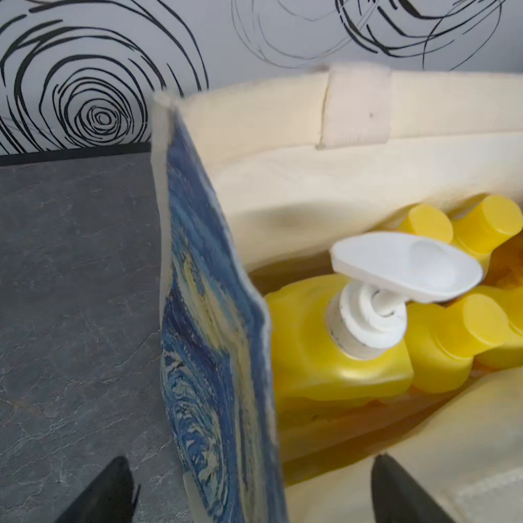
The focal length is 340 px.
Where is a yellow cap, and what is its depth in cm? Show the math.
Position in the image: (495, 221)
Opposite edges: (474, 208), (499, 244)
Size in pixels = √((499 - 474)² + (244 - 208)²) = 44 px
Physical size ≈ 2.6 cm
Depth = focal length × physical size / size in pixels = 340 × 2.6 / 44 = 20.1 cm
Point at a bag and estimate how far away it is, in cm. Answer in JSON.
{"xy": [331, 178], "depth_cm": 18.2}
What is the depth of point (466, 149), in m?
0.203
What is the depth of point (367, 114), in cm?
16.7
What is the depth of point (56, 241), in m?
0.409
